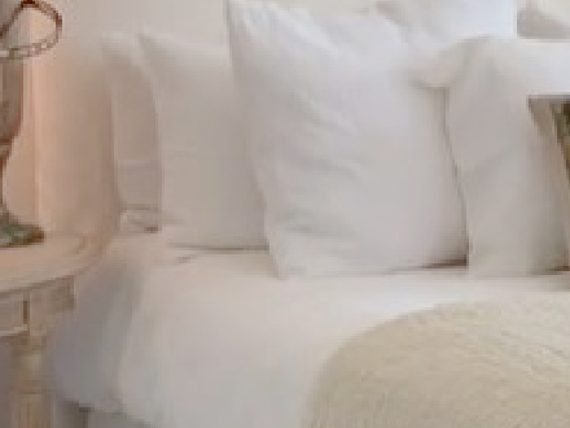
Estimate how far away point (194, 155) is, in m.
3.37
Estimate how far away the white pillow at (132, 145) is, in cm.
354.3
